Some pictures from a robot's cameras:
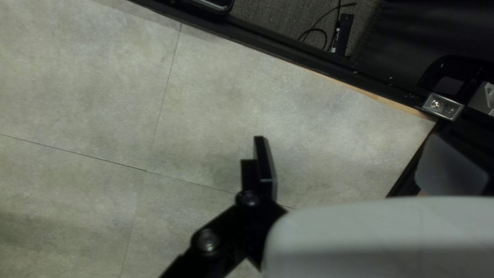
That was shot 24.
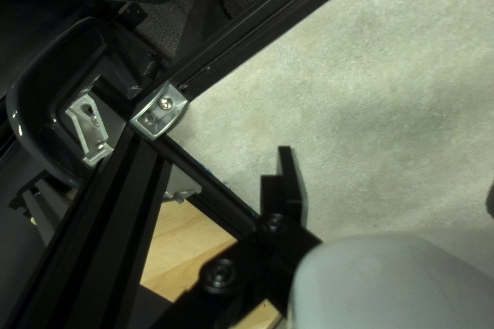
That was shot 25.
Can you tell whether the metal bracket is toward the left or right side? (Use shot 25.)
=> left
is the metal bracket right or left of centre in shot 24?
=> right
